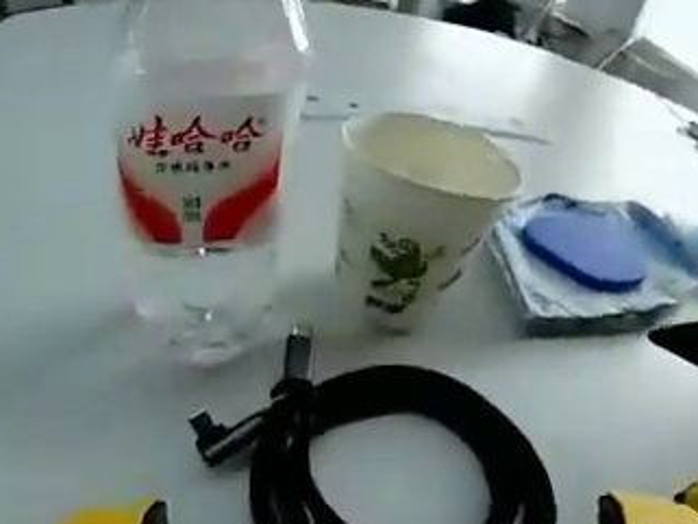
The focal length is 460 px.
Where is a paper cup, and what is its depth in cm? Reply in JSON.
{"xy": [399, 246], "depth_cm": 17.0}
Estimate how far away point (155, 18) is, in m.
0.084
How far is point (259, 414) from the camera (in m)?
0.150
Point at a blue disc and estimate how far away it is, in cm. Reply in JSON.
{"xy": [596, 251], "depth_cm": 28.4}
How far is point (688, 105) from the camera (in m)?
1.834
